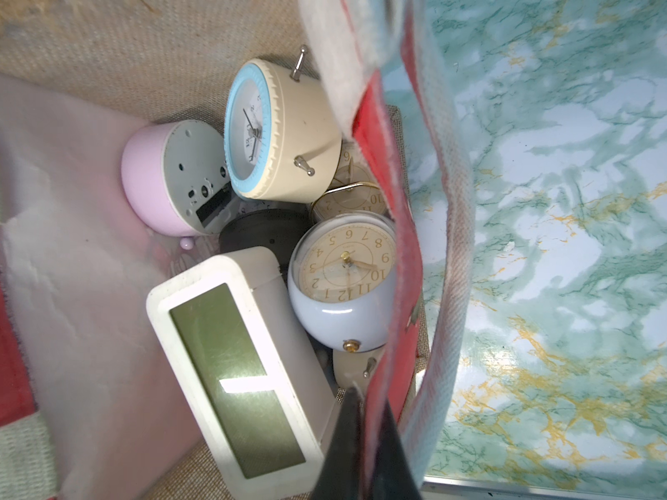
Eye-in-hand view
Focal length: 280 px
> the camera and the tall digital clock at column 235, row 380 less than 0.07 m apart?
no
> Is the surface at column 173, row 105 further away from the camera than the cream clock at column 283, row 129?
yes
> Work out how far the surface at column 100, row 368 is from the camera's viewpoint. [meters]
That's 0.180 m.
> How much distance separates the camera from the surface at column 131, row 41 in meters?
The surface at column 131, row 41 sits about 0.140 m away.
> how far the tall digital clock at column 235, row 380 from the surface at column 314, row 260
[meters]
~0.081 m
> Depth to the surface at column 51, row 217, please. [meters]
Around 0.166 m.
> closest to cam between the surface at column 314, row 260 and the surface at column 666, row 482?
The surface at column 314, row 260 is closer to the camera.
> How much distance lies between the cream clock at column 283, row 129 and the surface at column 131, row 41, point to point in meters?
0.079 m or so.
